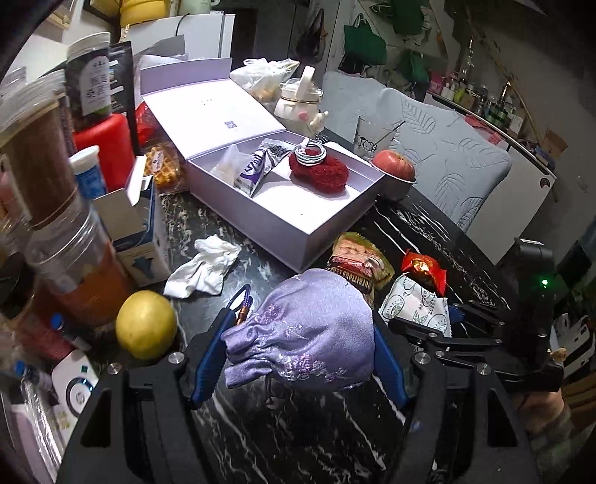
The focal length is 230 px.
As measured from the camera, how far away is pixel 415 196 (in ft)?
1.426

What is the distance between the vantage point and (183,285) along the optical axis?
0.208 meters

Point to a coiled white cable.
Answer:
[309, 154]

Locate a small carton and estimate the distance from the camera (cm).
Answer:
[137, 230], 16.2 cm

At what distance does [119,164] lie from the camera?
0.196 m

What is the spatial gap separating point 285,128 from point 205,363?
0.450m

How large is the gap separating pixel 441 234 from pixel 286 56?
10.472 feet

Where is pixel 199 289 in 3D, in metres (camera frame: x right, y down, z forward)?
(-0.096, 0.037, 0.210)

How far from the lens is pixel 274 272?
250 millimetres

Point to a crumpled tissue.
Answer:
(205, 266)

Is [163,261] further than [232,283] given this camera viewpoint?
No

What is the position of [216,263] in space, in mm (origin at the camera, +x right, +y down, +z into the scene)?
(-82, 12, 224)

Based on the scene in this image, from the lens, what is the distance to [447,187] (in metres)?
0.507

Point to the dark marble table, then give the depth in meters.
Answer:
(298, 428), 0.145 meters

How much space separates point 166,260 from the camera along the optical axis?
0.217 metres

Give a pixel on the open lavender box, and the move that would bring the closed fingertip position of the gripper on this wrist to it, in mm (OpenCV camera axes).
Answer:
(335, 223), offset (44, -67, 125)

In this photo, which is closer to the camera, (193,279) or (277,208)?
(193,279)

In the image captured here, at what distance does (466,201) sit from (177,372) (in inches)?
26.20

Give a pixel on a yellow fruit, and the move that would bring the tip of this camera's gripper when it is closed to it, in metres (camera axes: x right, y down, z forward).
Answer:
[145, 324], offset (-0.113, 0.020, 0.008)

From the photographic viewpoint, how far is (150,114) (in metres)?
0.292

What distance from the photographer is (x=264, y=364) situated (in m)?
0.084

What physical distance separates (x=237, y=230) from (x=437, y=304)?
249mm

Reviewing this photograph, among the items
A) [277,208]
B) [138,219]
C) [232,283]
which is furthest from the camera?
[277,208]
